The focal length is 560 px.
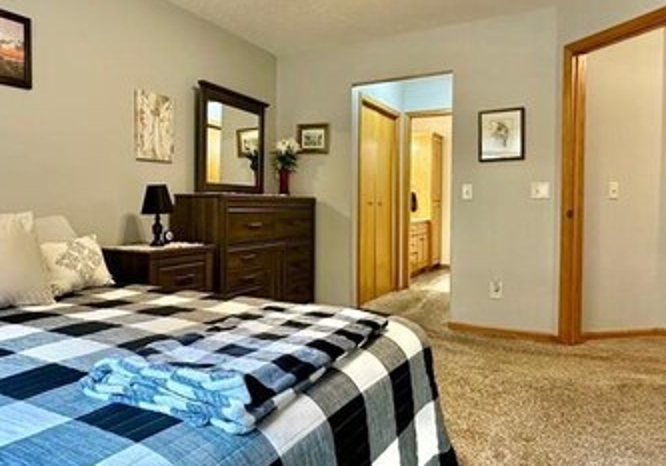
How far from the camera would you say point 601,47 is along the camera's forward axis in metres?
3.89

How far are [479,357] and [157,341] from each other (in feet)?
8.93

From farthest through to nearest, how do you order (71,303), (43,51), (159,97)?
(159,97) > (43,51) > (71,303)

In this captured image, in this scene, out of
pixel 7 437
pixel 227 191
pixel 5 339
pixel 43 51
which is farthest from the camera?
pixel 227 191

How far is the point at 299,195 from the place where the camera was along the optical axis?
5164 millimetres

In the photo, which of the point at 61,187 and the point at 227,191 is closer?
the point at 61,187

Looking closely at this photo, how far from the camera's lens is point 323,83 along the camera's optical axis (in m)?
5.03

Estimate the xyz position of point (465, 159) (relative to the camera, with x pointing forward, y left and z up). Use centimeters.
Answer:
(458, -98, 57)

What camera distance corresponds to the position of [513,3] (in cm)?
415

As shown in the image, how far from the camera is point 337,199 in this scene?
508 cm

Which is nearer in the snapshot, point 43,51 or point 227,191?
point 43,51

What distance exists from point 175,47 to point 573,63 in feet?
8.86

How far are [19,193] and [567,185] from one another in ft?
11.5

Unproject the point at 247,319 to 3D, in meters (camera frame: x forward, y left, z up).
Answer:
(1.75, 0.29, -0.28)

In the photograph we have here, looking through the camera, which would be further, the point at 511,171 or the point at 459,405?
the point at 511,171

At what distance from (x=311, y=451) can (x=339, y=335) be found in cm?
46

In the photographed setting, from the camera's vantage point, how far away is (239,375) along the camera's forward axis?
100 cm

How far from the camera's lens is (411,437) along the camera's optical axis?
1562mm

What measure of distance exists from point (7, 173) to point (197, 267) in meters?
1.24

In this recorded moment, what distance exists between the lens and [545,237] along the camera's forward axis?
4298 mm

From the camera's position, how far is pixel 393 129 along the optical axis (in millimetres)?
6275

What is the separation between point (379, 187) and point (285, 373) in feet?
15.6

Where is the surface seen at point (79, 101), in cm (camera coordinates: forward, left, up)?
(298, 144, 74)
